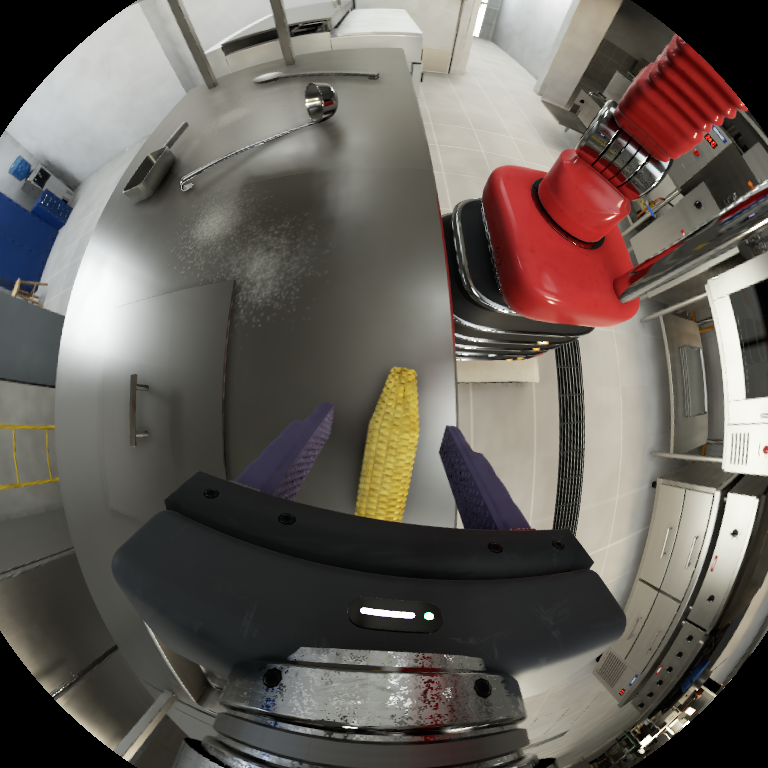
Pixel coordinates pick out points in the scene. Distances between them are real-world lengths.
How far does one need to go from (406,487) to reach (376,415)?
7.1 centimetres

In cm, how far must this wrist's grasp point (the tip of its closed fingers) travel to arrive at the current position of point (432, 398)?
8.7

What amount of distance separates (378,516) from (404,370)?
13.1cm

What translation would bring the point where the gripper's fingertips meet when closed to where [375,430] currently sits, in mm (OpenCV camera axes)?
(-10, 5, 29)

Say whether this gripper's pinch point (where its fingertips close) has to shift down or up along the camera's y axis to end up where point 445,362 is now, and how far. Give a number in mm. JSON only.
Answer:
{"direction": "up", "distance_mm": 57}

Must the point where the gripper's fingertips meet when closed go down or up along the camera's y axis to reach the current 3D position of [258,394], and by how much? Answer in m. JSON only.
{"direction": "up", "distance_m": 0.023}

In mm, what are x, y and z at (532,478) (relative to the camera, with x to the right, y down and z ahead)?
(708, 451, 1128)

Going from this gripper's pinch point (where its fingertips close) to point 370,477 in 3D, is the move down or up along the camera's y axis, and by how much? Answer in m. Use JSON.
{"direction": "down", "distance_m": 0.047}

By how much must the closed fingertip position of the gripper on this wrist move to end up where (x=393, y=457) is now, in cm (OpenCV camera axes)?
(0.5, 2.7, 1.9)

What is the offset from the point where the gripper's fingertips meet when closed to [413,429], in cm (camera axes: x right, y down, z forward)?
(2.3, 0.5, 3.0)

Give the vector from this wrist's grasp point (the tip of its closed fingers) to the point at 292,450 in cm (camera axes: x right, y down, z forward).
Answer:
(-4.5, -0.3, -8.5)

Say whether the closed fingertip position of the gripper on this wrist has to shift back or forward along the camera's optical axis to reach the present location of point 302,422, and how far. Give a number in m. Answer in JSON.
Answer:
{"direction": "back", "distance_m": 0.049}

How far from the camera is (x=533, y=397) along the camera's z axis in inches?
46.00

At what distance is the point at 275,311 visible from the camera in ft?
0.93

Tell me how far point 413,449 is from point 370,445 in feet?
0.13

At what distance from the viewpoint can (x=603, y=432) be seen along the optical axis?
115.3 cm

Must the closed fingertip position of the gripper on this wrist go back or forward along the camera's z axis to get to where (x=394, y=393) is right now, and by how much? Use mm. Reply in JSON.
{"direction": "forward", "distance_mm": 34}

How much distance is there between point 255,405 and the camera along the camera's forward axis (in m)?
0.27

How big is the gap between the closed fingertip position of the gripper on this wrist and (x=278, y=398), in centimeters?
13.4

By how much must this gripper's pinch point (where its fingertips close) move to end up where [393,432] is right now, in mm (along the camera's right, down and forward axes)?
(5, 6, 22)
